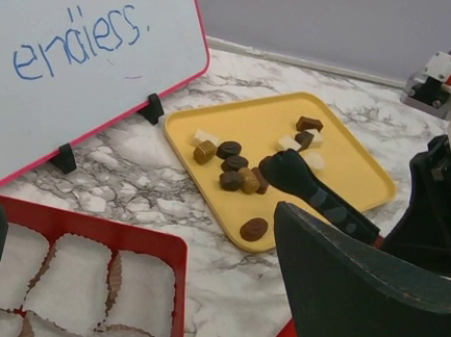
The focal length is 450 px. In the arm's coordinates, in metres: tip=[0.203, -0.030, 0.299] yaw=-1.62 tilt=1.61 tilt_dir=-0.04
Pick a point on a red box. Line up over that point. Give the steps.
Red box: at (53, 222)
Going straight down, the gripper lands: below the picture
Error right in the picture ≈ -0.022 m
Error up in the picture ≈ 0.155 m
Picture right, in the arm's axes = (cos(yaw), sin(yaw)) = (cos(-1.62), sin(-1.62)) = (-0.049, -0.999)
Picture up, in the arm's axes = (-sin(yaw), cos(yaw)) = (0.999, -0.049)
Move = error right × picture right + error up × picture up = -0.022 × (-0.049, -0.999) + 0.155 × (0.999, -0.049) = (0.156, 0.014) m
New position = tip + move = (0.203, -0.030) + (0.156, 0.014) = (0.359, -0.016) m
Length of the move = √(0.156² + 0.014²) = 0.157 m
Lined up before moving (within 0.02 m)? 0.157 ≥ 0.02, so no
